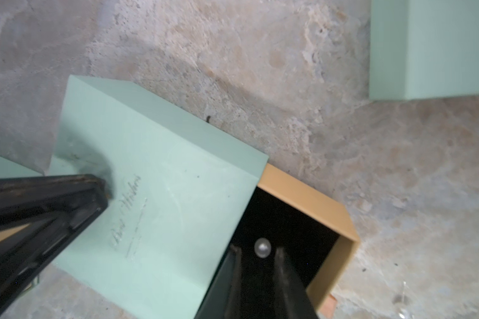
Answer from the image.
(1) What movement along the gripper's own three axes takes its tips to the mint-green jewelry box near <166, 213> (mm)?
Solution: 43 mm to the left, 17 mm up and 9 mm forward
